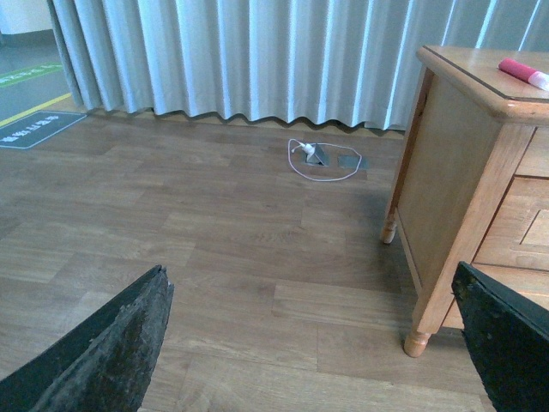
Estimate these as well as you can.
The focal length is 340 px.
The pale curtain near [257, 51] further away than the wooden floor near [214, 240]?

yes

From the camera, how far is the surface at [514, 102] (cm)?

That's 38.6 cm.

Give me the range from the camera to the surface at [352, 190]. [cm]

Maybe 127.2 cm.

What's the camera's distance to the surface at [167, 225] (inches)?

About 42.1 in from the camera.

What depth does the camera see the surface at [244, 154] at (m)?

About 1.519 m from the camera.

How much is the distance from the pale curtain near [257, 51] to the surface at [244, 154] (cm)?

approx 51.8 cm

